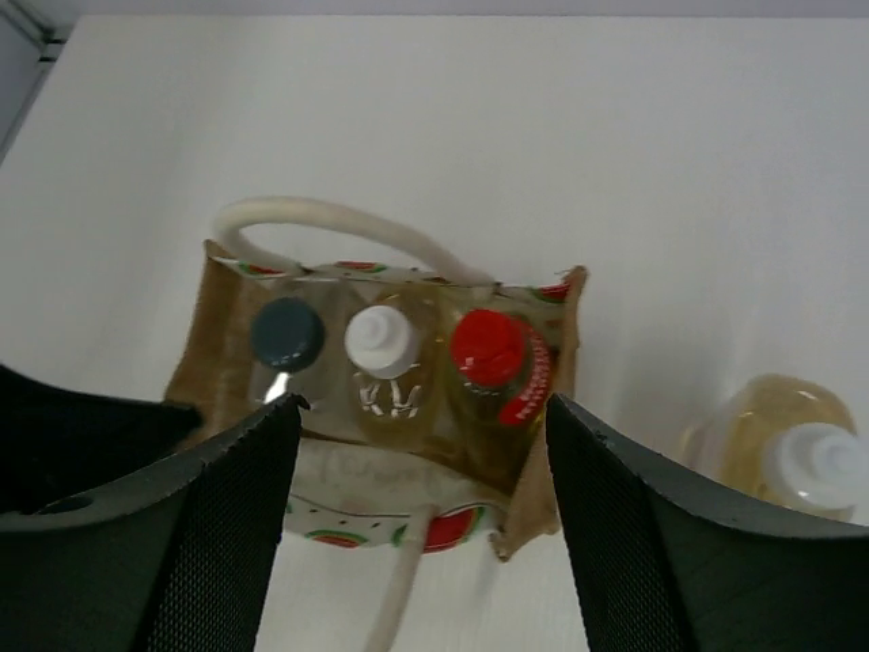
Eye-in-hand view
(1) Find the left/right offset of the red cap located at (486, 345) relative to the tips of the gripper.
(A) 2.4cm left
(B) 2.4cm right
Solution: B
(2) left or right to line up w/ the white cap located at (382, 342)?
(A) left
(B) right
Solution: A
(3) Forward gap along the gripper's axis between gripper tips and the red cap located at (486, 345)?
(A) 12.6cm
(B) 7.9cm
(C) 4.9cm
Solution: C
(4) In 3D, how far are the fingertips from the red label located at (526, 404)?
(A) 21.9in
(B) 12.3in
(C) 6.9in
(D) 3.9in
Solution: D
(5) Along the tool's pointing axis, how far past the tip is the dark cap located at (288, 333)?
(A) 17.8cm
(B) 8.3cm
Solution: B
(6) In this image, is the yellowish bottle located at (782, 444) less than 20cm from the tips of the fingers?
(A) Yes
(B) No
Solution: A
